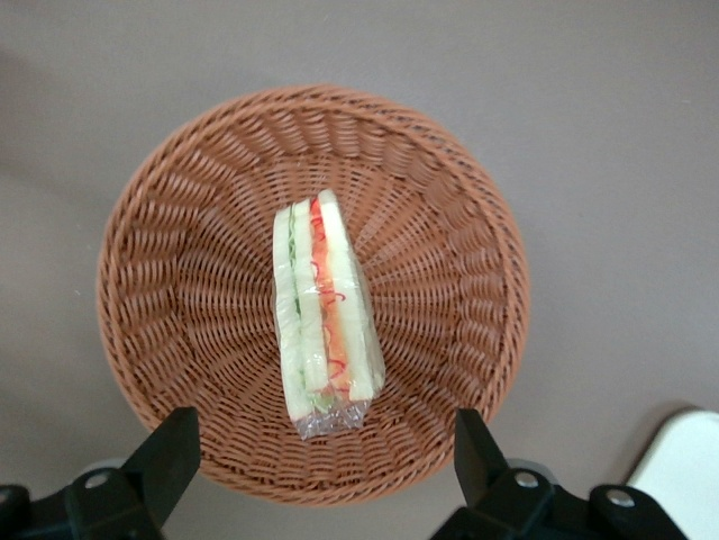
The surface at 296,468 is 4.1 cm above the table.
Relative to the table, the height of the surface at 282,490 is 5.6 cm.
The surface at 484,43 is 0.0 cm above the table.
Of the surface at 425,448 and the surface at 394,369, the surface at 425,448 is higher.
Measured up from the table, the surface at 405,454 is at 4.7 cm.
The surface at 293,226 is 5.7 cm above the table.
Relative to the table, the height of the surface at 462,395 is 4.2 cm.
